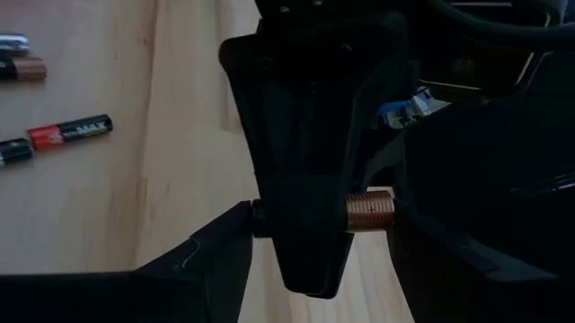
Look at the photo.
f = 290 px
The depth of the spot at pixel x=120, y=98 is 24 cm.
Comparing the spot at pixel x=136, y=209 with the spot at pixel x=222, y=52, the nearer to the camera is the spot at pixel x=222, y=52.
The distance separating the spot at pixel x=120, y=98 and the spot at pixel x=136, y=209 is roughly 10 cm.
The estimated depth of the spot at pixel x=66, y=56 from the camera is 23 cm.
The spot at pixel x=364, y=257 has a depth from the camera of 37 cm.
The spot at pixel x=58, y=248 is at a depth of 18 cm.
The actual distance between the spot at pixel x=66, y=56 and the spot at pixel x=222, y=52 is close to 21 cm.
The photo places the spot at pixel x=271, y=59 at a depth of 9 cm.
